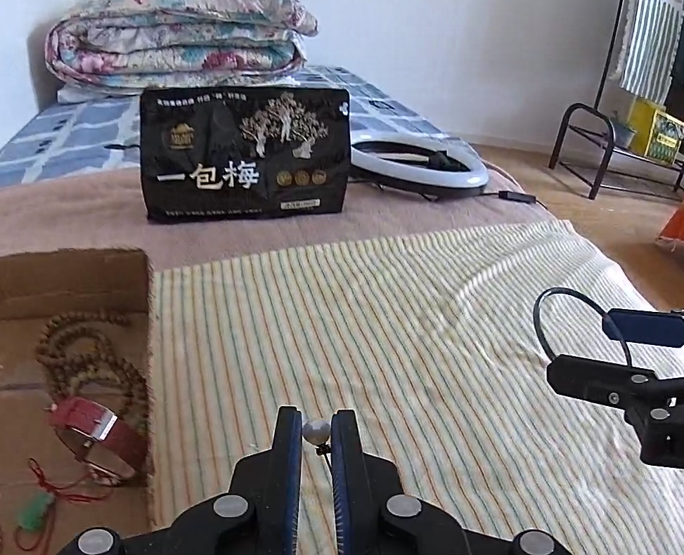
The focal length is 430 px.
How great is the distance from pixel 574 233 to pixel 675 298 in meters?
1.010

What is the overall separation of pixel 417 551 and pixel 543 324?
0.385 meters

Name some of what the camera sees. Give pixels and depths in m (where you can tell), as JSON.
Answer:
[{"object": "small pearl earring", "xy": [315, 431], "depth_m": 0.117}, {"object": "ring light", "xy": [417, 168]}, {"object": "clothes rack", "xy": [674, 79]}, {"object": "black snack bag", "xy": [244, 152], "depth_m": 0.455}, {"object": "red watch", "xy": [92, 431], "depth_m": 0.184}, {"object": "open cardboard box", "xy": [67, 269], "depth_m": 0.294}]

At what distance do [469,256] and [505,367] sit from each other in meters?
0.164

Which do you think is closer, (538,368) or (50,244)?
(538,368)

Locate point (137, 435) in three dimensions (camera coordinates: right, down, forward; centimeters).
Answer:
(-10.9, 8.4, 20.2)

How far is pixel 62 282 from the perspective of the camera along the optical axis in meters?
0.298

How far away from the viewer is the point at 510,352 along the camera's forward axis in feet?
1.180

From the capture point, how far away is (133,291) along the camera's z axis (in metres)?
0.319

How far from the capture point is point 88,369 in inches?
10.48

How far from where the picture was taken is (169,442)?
24.7 centimetres

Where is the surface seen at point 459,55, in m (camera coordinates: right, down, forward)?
(0.540, -1.008, 1.729)

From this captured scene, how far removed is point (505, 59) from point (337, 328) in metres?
1.973

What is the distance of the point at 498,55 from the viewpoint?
176.7 centimetres

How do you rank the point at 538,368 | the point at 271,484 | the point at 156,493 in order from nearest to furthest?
1. the point at 271,484
2. the point at 156,493
3. the point at 538,368

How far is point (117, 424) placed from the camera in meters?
0.193

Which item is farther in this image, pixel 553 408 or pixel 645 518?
pixel 553 408

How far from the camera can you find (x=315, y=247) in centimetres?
44.0
